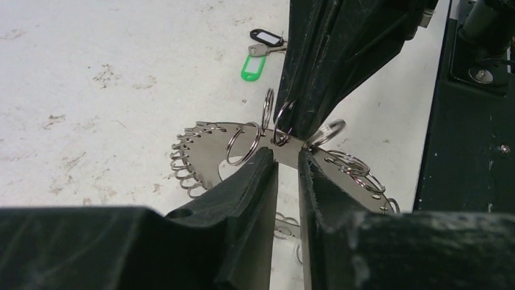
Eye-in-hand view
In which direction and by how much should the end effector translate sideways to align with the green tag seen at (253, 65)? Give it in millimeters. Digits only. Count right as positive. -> -48
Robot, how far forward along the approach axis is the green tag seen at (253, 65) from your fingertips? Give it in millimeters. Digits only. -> 207
